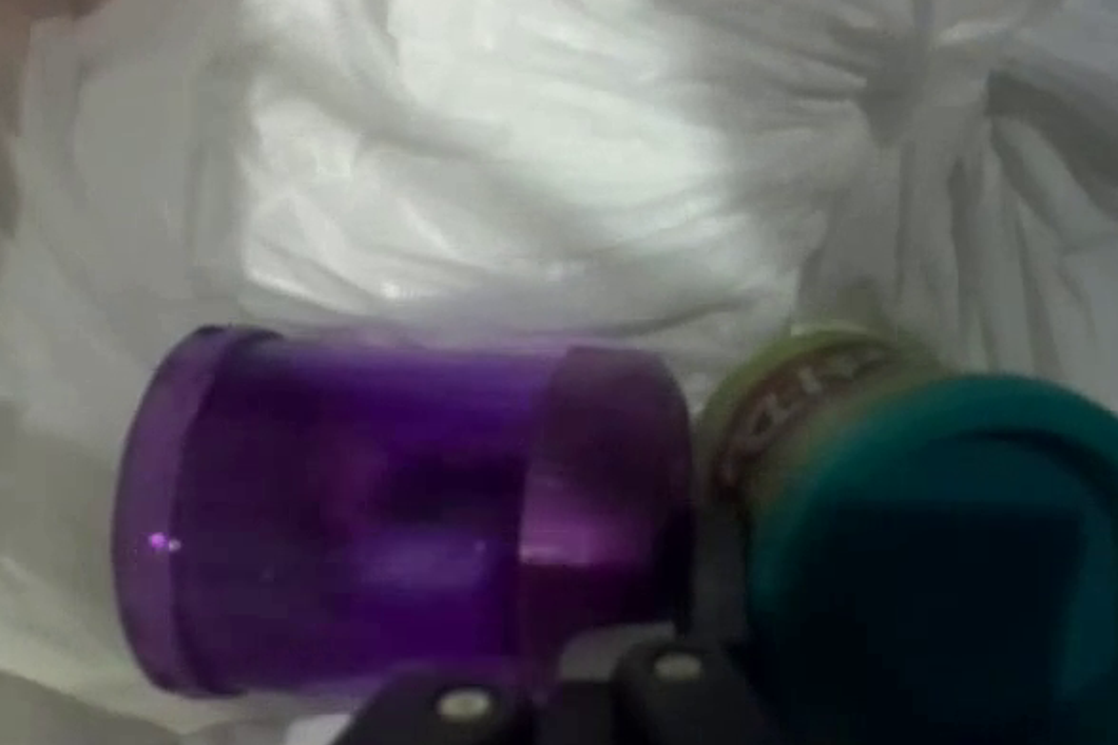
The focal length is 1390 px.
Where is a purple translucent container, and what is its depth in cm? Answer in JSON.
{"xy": [402, 521], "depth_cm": 14.3}
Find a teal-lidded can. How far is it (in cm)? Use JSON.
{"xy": [989, 527], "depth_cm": 14.3}
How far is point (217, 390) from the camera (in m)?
0.15
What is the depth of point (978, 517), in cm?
14.2
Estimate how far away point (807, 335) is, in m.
0.18
